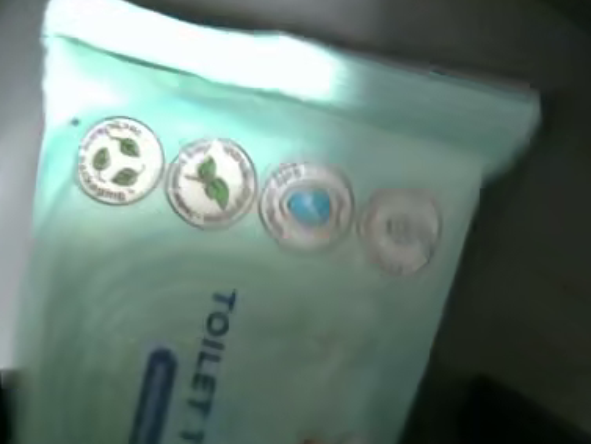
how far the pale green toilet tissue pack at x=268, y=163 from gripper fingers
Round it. 4 centimetres
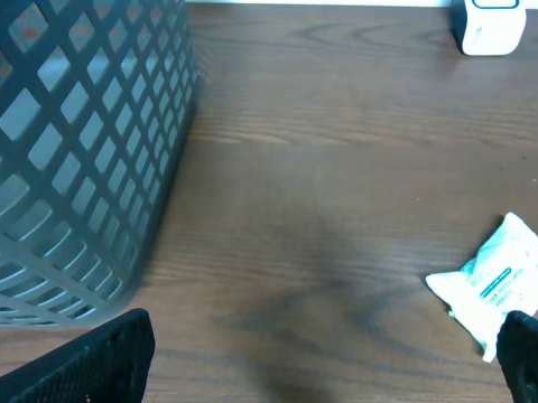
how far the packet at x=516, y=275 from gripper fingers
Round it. 29 centimetres
